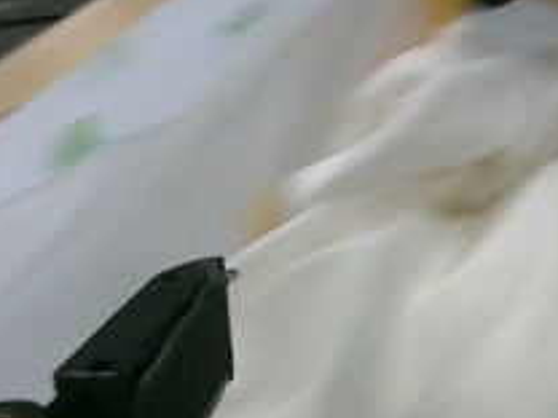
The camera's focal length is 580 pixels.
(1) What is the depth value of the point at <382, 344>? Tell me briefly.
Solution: Depth: 25.4 centimeters.
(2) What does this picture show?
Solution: A blurry close-up shows a black gripper jaw near rumpled cream-white fabric, with a pale surface marked with faint green patches to the left.
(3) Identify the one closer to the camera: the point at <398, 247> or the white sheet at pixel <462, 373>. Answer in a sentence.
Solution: The white sheet at pixel <462, 373> is closest.
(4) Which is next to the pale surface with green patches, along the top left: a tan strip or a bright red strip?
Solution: The tan strip is next to the pale surface with green patches.
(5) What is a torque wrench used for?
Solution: It is used to tighten a bolt or nut to a specific torque.
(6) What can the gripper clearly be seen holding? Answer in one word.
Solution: Nothing
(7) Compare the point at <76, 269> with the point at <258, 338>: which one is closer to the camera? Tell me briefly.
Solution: The point at <258, 338>, it seems.
